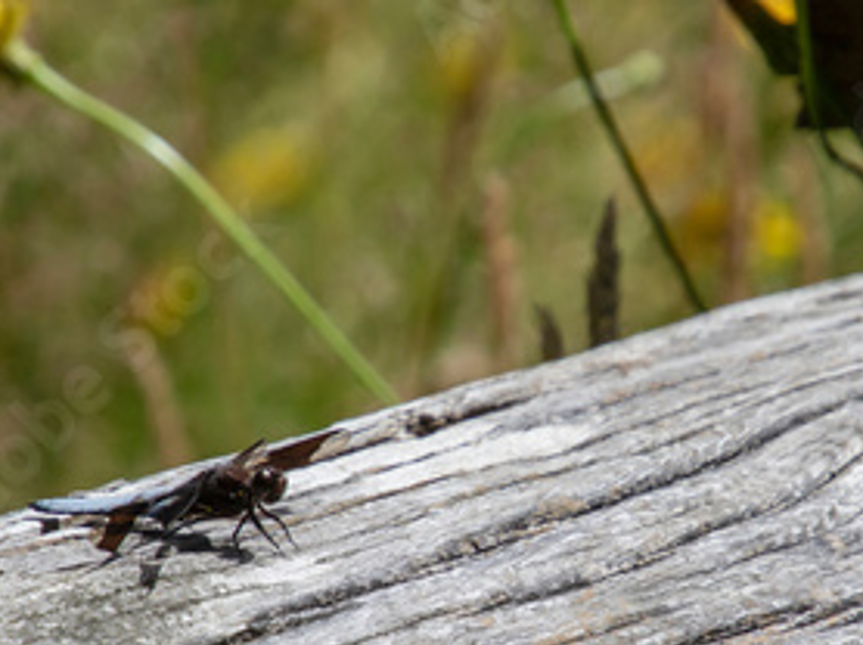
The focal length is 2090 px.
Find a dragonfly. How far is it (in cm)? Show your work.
Position in the image: (200, 494)
Endpoints: (35, 510), (339, 432)
Apparent size = √((339 - 35)² + (510 - 432)²) = 314 px
Physical size ≈ 5.4 cm
Distance = focal length × physical size / apparent size = 2090 × 5.4 / 314 = 35.9 cm
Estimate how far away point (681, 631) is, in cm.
34.7
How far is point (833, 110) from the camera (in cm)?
48.6
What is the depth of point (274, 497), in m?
0.36
